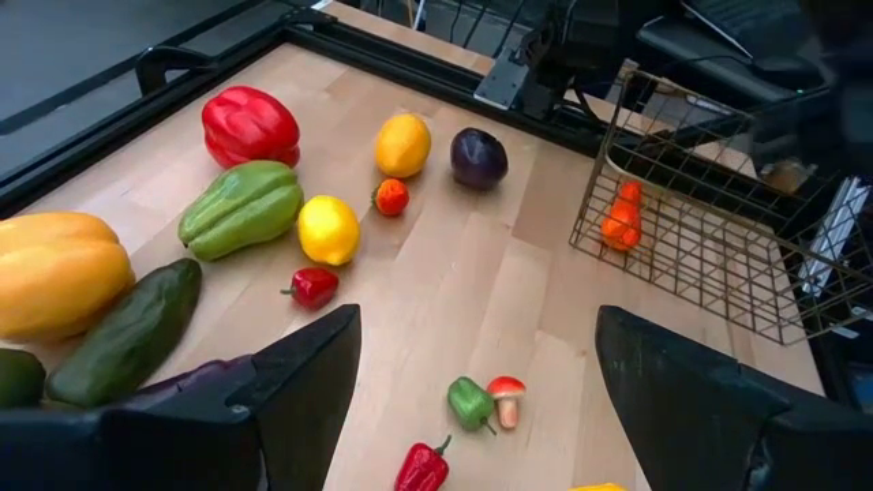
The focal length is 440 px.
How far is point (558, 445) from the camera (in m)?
0.327
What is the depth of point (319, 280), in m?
0.347
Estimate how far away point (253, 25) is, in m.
2.651
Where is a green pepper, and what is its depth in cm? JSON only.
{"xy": [242, 205], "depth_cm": 35.0}
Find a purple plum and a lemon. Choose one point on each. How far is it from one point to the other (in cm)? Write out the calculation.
Purple plum: pixel (479, 157), depth ≈ 46.2 cm
Lemon: pixel (328, 228), depth ≈ 35.7 cm
Offset across the image ≈ 15.3 cm
Depth offset = 46.2 - 35.7 = 10.5 cm
Total distance = √(offset across the image² + depth offset²) = √(15.3² + 10.5²) = 18.6 cm
